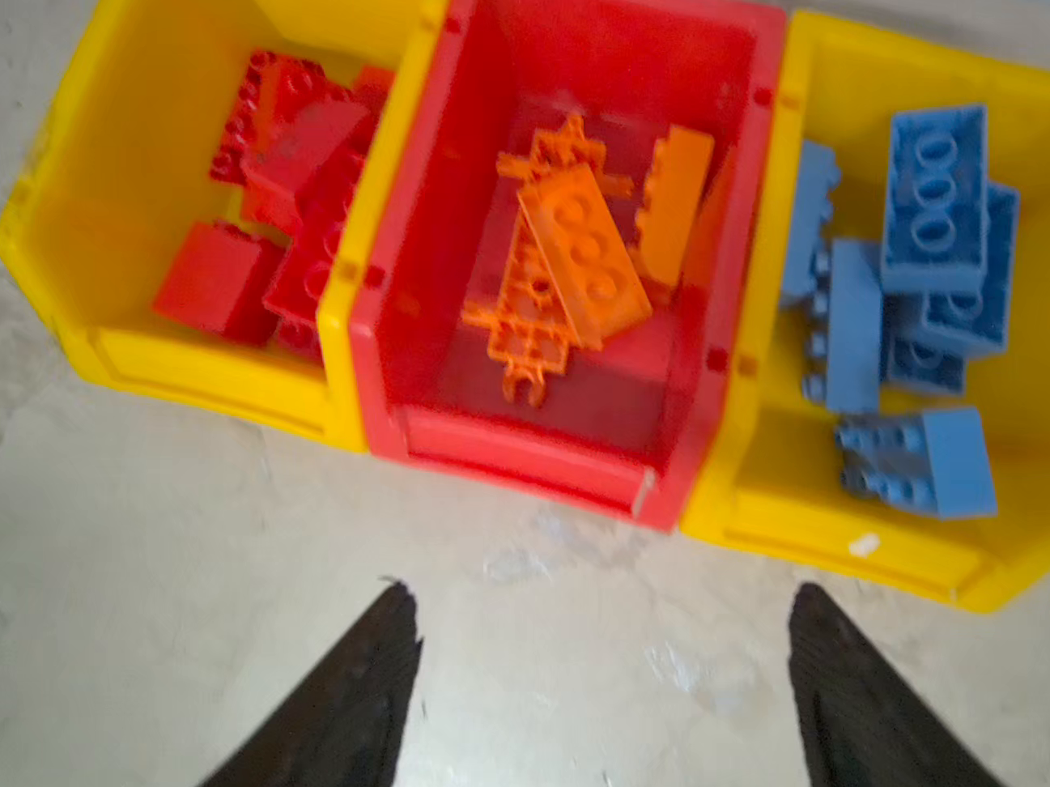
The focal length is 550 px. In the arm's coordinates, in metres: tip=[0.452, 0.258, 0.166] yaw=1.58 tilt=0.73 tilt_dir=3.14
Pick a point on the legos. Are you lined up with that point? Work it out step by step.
Legos: at (585, 257)
Spot straight below the gripper: (602, 537)
Gap right in the picture ≈ -0.008 m
Gap up in the picture ≈ 0.104 m
Picture right, in the arm's axes = (cos(yaw), sin(yaw)) = (cos(1.58), sin(1.58)) = (-0.009, 1.000)
Picture up, in the arm's axes = (-sin(yaw), cos(yaw)) = (-1.000, -0.009)
Move = gap right * picture right + gap up * picture up = -0.008 * (-0.009, 1.000) + 0.104 * (-1.000, -0.009) = (-0.104, -0.009) m
Target = tip + move = (0.452, 0.258) + (-0.104, -0.009) = (0.348, 0.249) m
Length of the move = sqrt((-0.104)^2 + (-0.009)^2) = 0.104 m
Lined up (within 0.02 m)? 0.104 >= 0.02, so no
